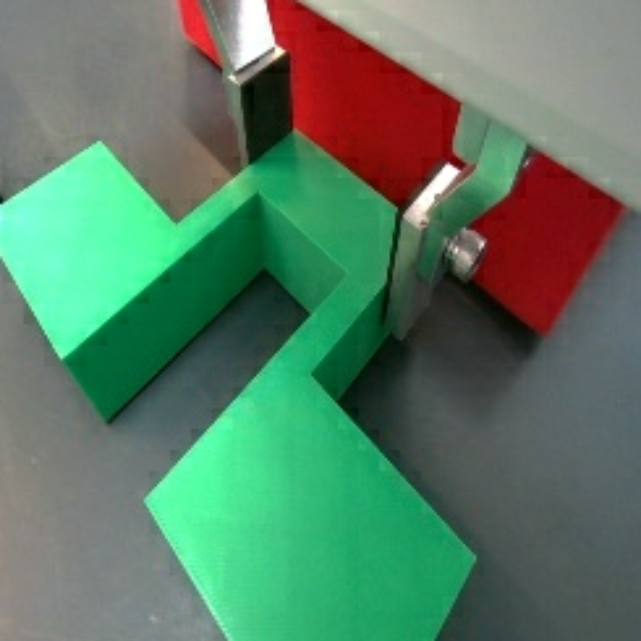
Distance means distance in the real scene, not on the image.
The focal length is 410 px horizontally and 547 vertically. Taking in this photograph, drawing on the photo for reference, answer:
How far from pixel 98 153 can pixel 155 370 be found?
0.080 meters

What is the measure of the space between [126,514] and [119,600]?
1.8 cm

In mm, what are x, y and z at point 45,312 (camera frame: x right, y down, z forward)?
(-90, -2, 131)

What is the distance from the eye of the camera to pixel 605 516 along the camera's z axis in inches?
4.96

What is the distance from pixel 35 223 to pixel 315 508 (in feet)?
0.430

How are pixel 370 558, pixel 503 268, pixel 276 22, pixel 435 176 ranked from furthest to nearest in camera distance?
1. pixel 276 22
2. pixel 503 268
3. pixel 435 176
4. pixel 370 558

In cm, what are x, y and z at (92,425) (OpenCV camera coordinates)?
(-7.8, 2.7, 13.6)

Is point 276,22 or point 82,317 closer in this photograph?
point 82,317

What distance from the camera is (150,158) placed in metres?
0.199

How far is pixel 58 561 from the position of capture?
11.7 cm

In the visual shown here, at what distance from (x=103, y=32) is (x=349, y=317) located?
0.765ft

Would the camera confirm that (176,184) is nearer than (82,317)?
No

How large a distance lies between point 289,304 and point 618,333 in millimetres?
126

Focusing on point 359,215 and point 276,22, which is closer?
point 359,215

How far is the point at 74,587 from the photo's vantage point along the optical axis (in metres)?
0.114

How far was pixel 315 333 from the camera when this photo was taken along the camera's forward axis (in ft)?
0.427

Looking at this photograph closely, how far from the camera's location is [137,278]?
138mm

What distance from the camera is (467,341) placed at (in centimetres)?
15.4

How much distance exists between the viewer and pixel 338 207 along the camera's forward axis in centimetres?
15.6

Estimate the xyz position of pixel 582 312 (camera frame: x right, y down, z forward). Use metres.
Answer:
(0.102, -0.002, 0.161)

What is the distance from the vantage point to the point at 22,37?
0.249 metres

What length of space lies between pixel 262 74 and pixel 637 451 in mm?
162

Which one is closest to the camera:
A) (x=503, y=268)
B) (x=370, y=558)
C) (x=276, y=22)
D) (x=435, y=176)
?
(x=370, y=558)
